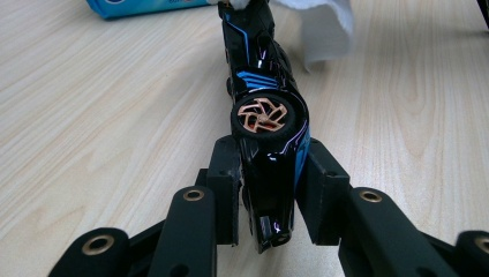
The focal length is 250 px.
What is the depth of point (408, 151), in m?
0.152
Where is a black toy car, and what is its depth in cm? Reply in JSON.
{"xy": [269, 113], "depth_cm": 7.3}
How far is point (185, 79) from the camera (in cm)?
20.0
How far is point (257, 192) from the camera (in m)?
0.070
